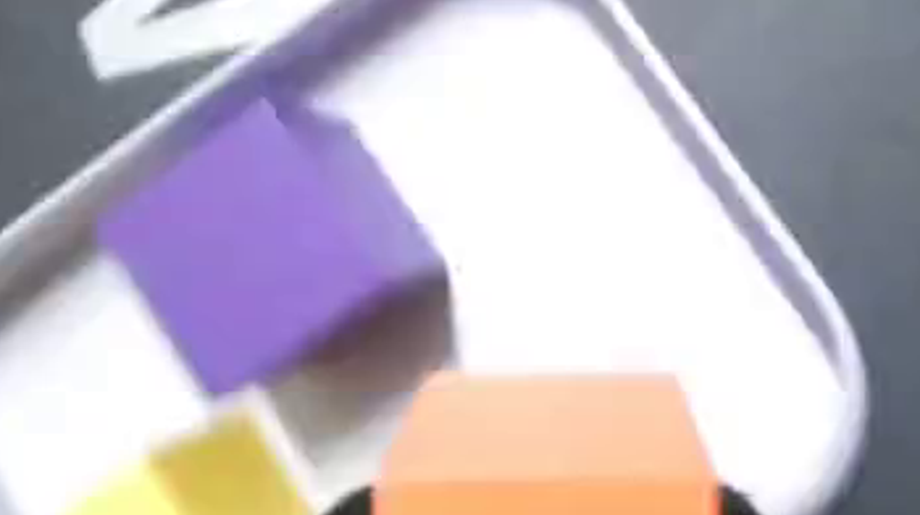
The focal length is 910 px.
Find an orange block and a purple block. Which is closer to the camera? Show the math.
Orange block: pixel (545, 505), depth ≈ 8.1 cm
Purple block: pixel (274, 232), depth ≈ 11.7 cm
Depths: 8.1 < 11.7
Closer: orange block
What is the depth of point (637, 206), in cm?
14.0
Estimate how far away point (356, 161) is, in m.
0.134
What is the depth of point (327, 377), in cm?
14.2
